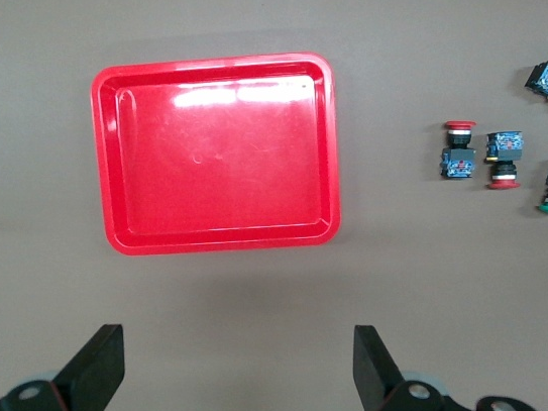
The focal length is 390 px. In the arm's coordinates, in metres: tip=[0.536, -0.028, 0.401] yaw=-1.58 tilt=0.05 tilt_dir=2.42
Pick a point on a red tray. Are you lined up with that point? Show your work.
Red tray: at (215, 152)
Where the gripper would land: (267, 192)
Gap right in the image: about -0.075 m
Gap up in the image: about 0.059 m
Image right, in the arm's axes = (cos(yaw), sin(yaw)) = (cos(-1.58), sin(-1.58)) = (-0.009, -1.000)
Image up, in the arm's axes = (-sin(yaw), cos(yaw)) = (1.000, -0.009)
Move = gap right * image right + gap up * image up = -0.075 * (-0.009, -1.000) + 0.059 * (1.000, -0.009) = (0.060, 0.074) m
Goal = tip + move = (0.536, -0.028) + (0.060, 0.074) = (0.596, 0.046) m
Length of the move = sqrt(0.060^2 + 0.074^2) = 0.095 m
Lined up (within 0.02 m)? 0.095 >= 0.02, so no
